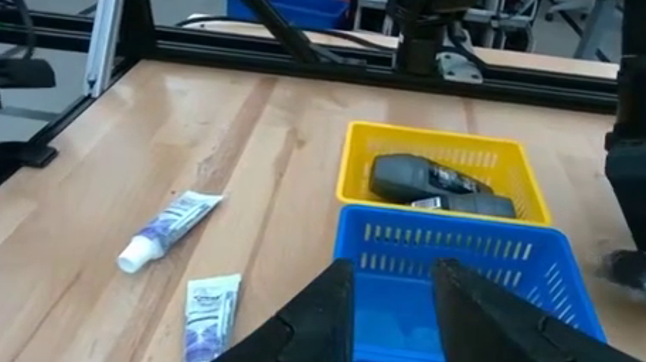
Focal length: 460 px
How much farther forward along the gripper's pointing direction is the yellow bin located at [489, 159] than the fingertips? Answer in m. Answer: 0.289 meters
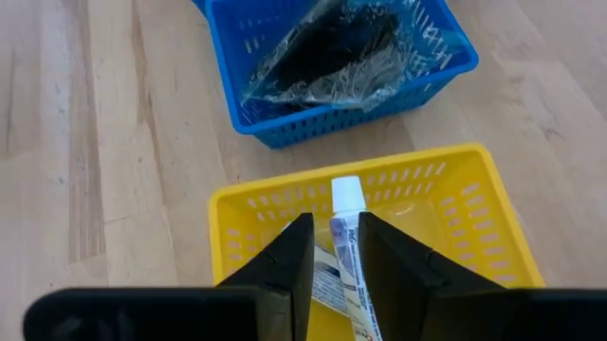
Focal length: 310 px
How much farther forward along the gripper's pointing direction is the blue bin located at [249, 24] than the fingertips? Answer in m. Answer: 0.160 meters
